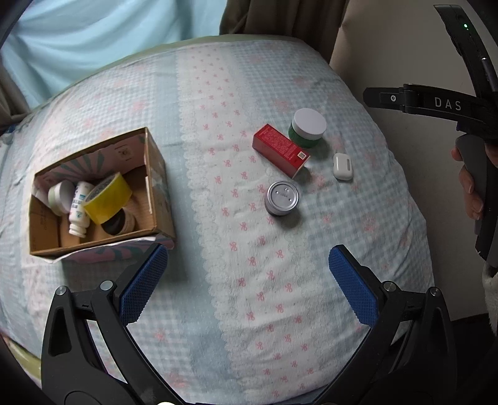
Width across the silver tin, please.
5.6 centimetres
Which is further into the scene, the white lid or the cardboard box?
the white lid
Can you tell how far the silver tin is from the camera?
30.3 centimetres
Of the yellow tape roll and the white earbud case, which one is farther from the camera?
the white earbud case
Need depth of the red carton from the camera.
33.0 centimetres
